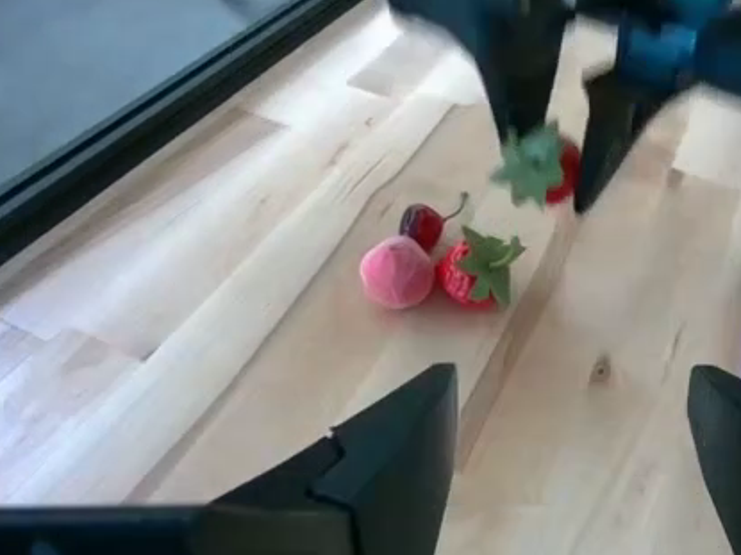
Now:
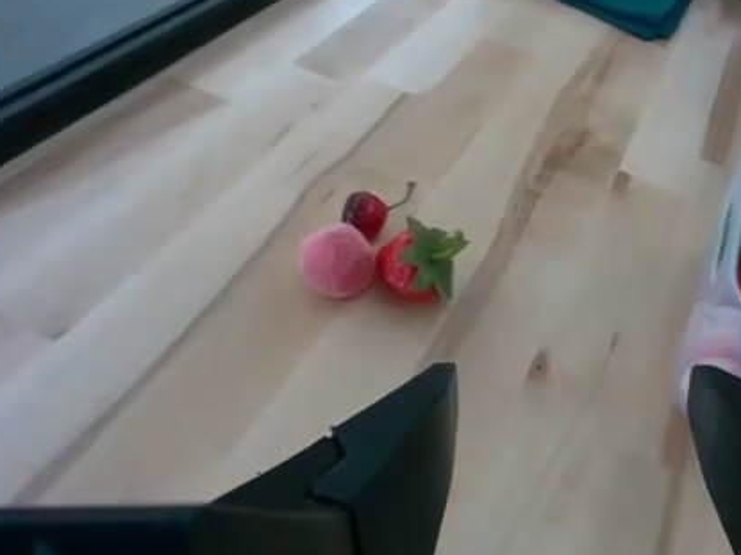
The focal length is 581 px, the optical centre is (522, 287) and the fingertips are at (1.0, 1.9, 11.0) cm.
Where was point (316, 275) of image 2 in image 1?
[379, 287]
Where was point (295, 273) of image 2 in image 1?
[359, 286]
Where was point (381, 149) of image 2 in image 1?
[434, 161]
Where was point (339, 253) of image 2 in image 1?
[399, 265]
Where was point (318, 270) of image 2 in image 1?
[380, 282]
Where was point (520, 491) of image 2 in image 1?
[589, 496]
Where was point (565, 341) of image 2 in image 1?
[626, 343]
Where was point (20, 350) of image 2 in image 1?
[112, 372]
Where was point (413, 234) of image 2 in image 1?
[469, 244]
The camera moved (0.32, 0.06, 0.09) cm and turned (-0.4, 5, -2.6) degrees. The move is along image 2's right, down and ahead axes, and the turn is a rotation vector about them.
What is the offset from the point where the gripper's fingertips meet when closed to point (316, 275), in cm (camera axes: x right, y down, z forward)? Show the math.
Match in image 1: (379, 287)
Lens distortion: small
Without the rotation = (379, 287) rotated by (0.4, -5, 2.6) degrees = (324, 275)
Disparity in x = 324 - 316 = 8 px, too small to triangulate
Depth by eye ≈ 25.5 cm
Right of the camera = (x - centre x) × depth / focal length = (316 - 522) × 25.5 / 581 = -9.0 cm
Down from the camera = (y - centre y) × depth / focal length = (275 - 287) × 25.5 / 581 = -0.5 cm
From the fingertips = (right, down, depth) - fingertips = (-9.0, -0.5, 25.5) - (1.0, 1.9, 11.0) = (-10.0, -2.4, 14.5) cm
Between the fingers? no
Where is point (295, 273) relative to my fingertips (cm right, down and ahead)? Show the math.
Match in image 1: (359, 286)
Lens distortion: small
Without the rotation = (359, 286) rotated by (0.4, -5, 2.6) degrees = (303, 273)
Disparity in x = 303 - 295 = 8 px, too small to triangulate
Depth by eye ≈ 26.7 cm
Right of the camera = (x - centre x) × depth / focal length = (295 - 522) × 26.7 / 581 = -10.4 cm
Down from the camera = (y - centre y) × depth / focal length = (273 - 287) × 26.7 / 581 = -0.6 cm
From the fingertips = (right, down, depth) - fingertips = (-10.4, -0.6, 26.7) - (1.0, 1.9, 11.0) = (-11.4, -2.5, 15.7) cm
Between the fingers? no
